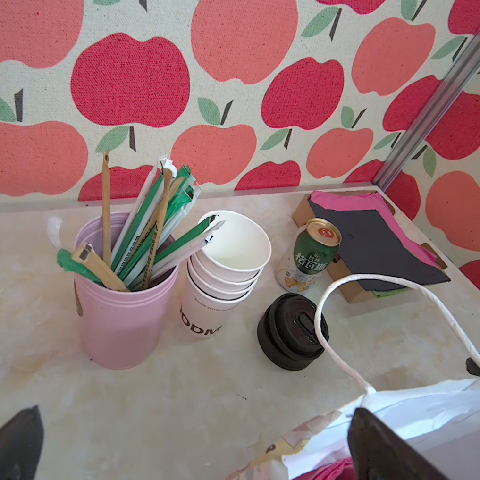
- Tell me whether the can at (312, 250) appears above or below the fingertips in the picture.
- The can at (312, 250) appears above the fingertips in the picture.
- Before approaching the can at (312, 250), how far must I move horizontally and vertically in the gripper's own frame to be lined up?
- It's 18.1cm right and 13.3cm down.
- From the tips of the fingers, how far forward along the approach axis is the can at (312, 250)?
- It's 34.9cm.
